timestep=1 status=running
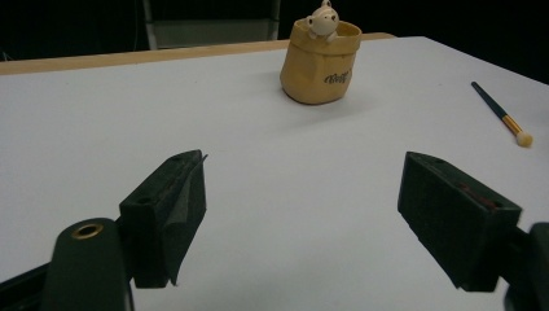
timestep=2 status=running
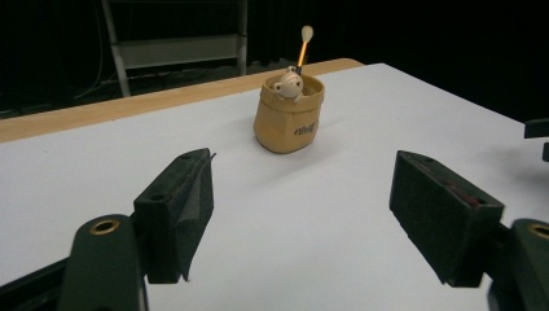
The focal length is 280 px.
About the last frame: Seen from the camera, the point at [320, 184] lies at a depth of 321 mm.
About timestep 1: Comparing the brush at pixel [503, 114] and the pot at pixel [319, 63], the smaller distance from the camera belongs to the pot.
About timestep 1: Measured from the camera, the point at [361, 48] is 515 mm away.
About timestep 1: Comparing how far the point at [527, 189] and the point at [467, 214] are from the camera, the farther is the point at [527, 189].
